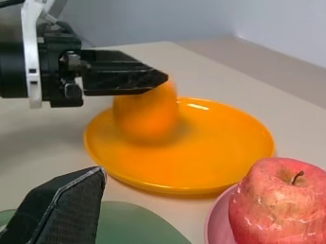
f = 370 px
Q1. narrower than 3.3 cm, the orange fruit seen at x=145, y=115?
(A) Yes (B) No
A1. (B)

